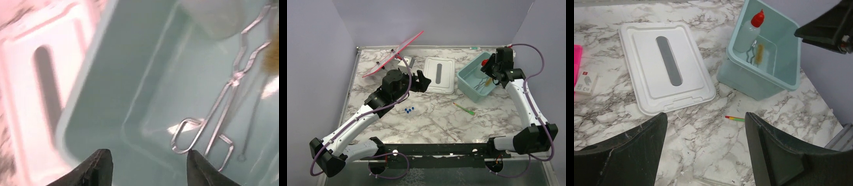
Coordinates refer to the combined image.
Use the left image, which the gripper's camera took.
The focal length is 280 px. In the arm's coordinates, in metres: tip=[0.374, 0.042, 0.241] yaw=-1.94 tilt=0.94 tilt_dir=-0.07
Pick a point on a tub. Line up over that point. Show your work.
Tub: pixel (109, 78)
Where the gripper would land: (221, 135)
Gap right in the picture ≈ -0.096 m
Gap up in the picture ≈ 0.063 m
Picture right, in the arm's axes = (cos(yaw), sin(yaw)) = (cos(-1.94), sin(-1.94)) = (-0.361, -0.933)
Picture up, in the arm's axes = (-sin(yaw), cos(yaw)) = (0.933, -0.361)
Move = gap right * picture right + gap up * picture up = -0.096 * (-0.361, -0.933) + 0.063 * (0.933, -0.361) = (0.093, 0.067) m
New position = tip + move = (0.374, 0.042) + (0.093, 0.067) = (0.467, 0.109) m
Length of the move = sqrt(0.093^2 + 0.067^2) = 0.115 m
Lined up before moving (within 0.02 m)? 0.115 >= 0.02, so no
